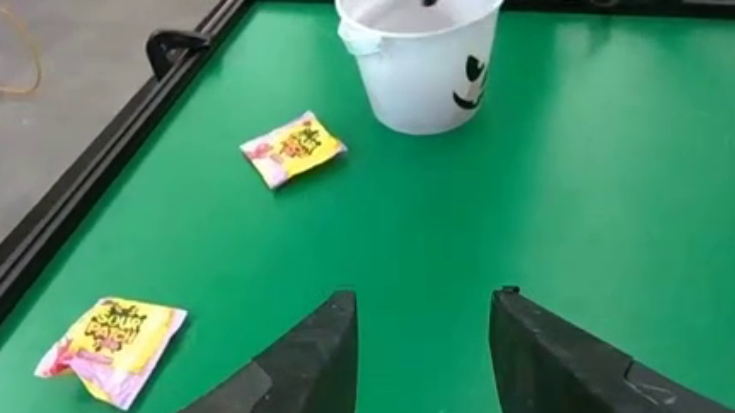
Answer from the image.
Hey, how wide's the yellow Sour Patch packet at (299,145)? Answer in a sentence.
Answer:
The real-world width of the yellow Sour Patch packet at (299,145) is close to 73 millimeters.
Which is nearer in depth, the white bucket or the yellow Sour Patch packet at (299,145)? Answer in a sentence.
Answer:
Between the white bucket and the yellow Sour Patch packet at (299,145), the one more in the foreground is the white bucket.
